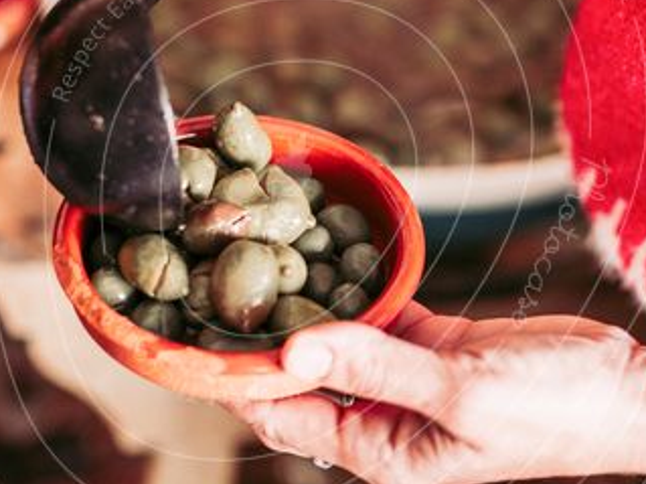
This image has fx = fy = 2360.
Ignore everything else; how wide is the red ceramic bowl at (252, 367), in inches?
5.3
